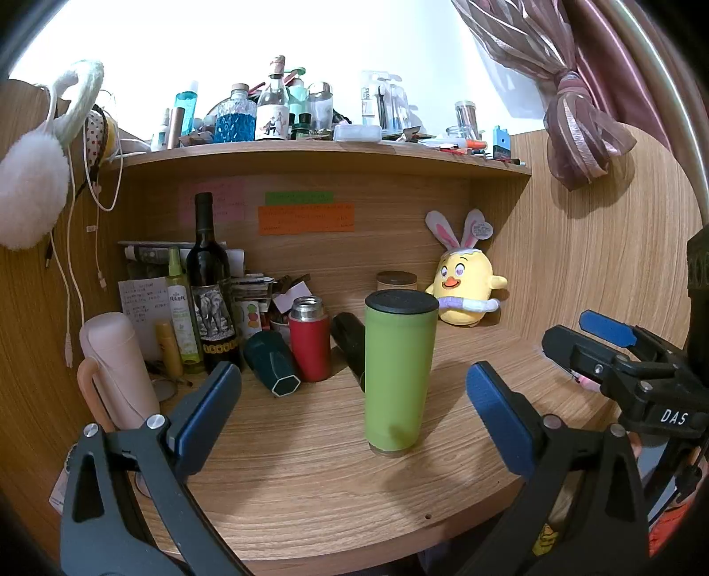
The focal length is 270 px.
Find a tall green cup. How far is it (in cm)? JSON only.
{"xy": [399, 318], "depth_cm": 20.9}
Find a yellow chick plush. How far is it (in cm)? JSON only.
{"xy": [464, 282], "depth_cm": 55.1}
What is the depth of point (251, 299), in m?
0.454
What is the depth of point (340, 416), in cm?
33.1
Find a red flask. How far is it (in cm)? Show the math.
Pixel: (309, 322)
Endpoints: (291, 339), (329, 338)
Size in pixels = sqrt((329 - 291)^2 + (339 - 338)^2) = 38 px
Actual size: about 5.7 cm
Distance from the camera = focal length * actual size / size in pixels = 270 * 5.7 / 38 = 40.5 cm
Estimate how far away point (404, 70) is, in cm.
53.2
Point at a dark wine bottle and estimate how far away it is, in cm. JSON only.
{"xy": [208, 262], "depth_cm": 35.4}
